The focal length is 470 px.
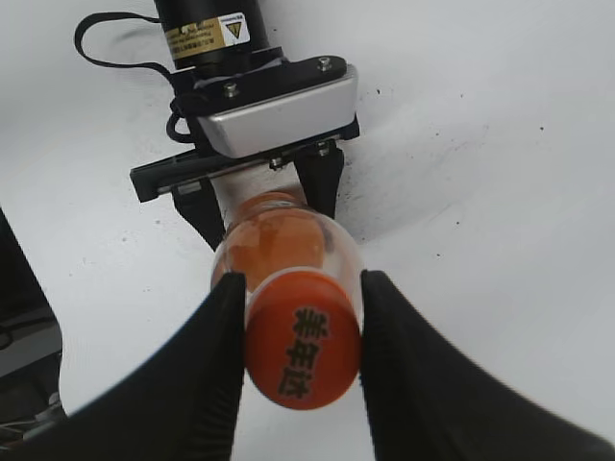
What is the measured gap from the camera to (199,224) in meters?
0.292

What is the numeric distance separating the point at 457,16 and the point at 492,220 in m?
0.154

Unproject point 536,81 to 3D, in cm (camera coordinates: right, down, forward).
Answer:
(17.0, -9.9, 35.6)

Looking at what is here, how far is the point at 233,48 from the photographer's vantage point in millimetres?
251

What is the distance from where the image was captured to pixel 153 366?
7.9 centimetres

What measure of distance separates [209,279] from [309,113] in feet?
0.619

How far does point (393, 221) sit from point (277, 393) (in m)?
0.262

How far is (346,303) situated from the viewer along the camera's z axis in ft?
0.365

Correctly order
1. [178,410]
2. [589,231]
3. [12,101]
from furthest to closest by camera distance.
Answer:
[589,231], [12,101], [178,410]

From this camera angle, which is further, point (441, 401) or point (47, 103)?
point (47, 103)

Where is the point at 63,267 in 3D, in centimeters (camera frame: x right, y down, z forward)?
(-17.9, 4.0, 34.5)

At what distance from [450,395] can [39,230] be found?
348 mm

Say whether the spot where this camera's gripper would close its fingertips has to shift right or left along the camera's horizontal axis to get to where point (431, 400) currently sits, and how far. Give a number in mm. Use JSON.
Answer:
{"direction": "right", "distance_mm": 19}

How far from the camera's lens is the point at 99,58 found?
0.339 m

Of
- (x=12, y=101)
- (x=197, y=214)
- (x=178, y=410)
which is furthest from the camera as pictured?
(x=12, y=101)

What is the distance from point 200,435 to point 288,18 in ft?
1.065

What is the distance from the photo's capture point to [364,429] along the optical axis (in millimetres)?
366

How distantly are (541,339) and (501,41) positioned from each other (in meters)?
0.229

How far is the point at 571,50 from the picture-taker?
0.356m

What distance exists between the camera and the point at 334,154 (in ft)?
0.967

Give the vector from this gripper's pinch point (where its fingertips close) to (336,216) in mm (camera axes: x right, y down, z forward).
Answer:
(21, -23, 234)

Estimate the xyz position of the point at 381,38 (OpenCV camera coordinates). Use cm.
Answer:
(5.2, -12.8, 34.9)

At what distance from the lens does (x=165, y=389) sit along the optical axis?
72mm

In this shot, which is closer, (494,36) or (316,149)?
(316,149)

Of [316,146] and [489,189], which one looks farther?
[489,189]

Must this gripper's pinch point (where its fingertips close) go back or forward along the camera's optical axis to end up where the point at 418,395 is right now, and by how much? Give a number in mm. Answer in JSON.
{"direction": "back", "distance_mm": 52}

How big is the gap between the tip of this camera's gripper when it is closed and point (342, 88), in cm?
11.8
